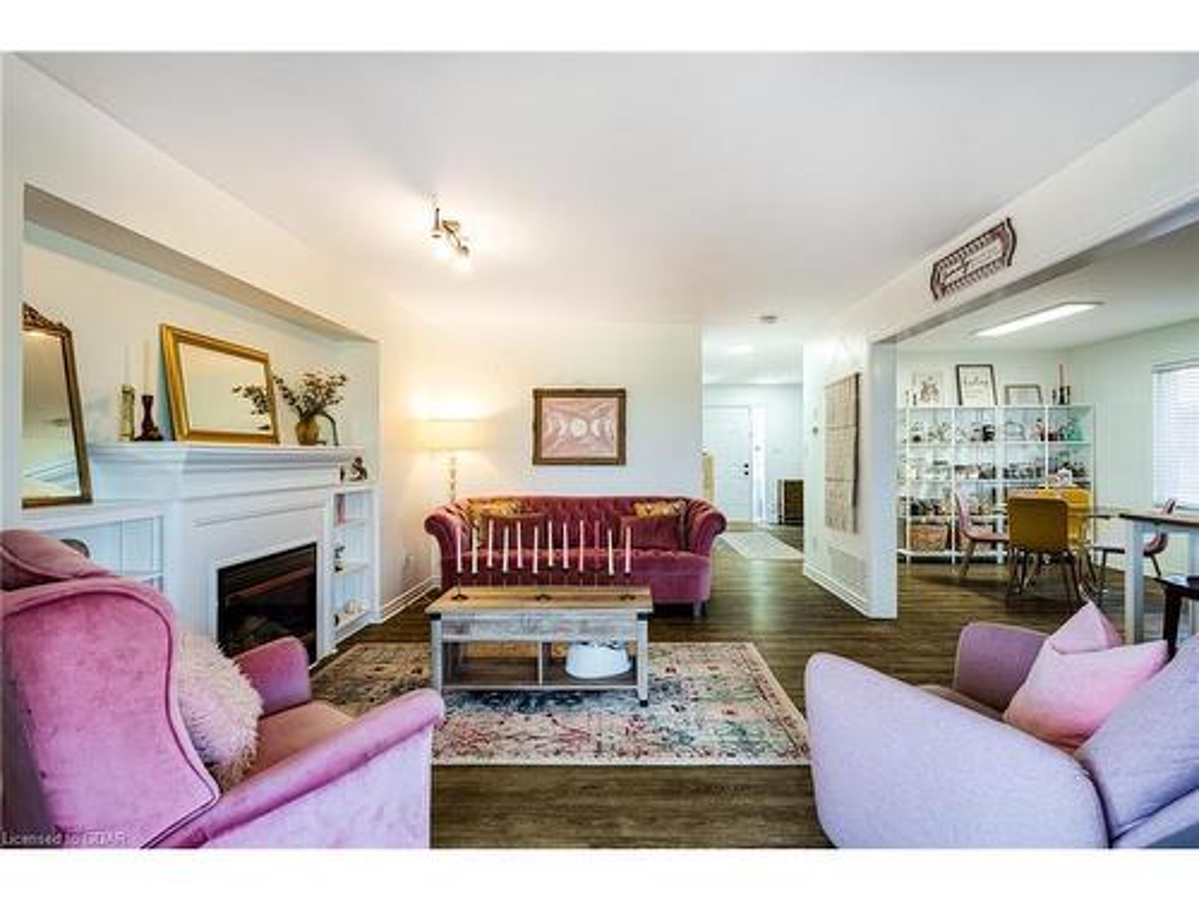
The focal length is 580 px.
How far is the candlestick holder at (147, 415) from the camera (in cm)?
262.7
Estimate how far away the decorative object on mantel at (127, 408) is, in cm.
259.6
